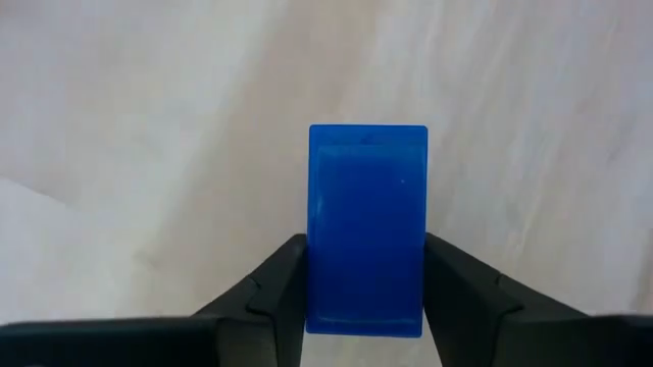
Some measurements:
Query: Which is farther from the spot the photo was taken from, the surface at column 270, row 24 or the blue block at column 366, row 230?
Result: the surface at column 270, row 24
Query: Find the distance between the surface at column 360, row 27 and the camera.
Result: 144 millimeters
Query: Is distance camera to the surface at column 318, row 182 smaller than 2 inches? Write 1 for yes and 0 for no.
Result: 0
